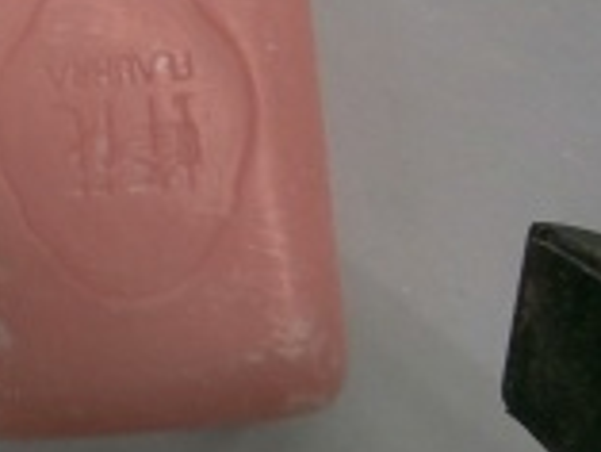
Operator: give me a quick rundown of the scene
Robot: A pink bar with an embossed oval and lettering fills the left side, cut off by the frame, on a plain grey surface. A dark, angular piece pokes in at the lower right, probably a gripper fingertip. The image is somewhat blurry.
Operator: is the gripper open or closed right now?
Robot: Can't tell, only one possible fingertip visible
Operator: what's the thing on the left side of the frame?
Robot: It's a bar of soap with lettering pressed into its face.
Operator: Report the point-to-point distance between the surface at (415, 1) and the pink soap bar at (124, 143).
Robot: It's about 0.060 m.
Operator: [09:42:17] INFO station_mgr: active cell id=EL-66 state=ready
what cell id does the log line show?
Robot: EL-66
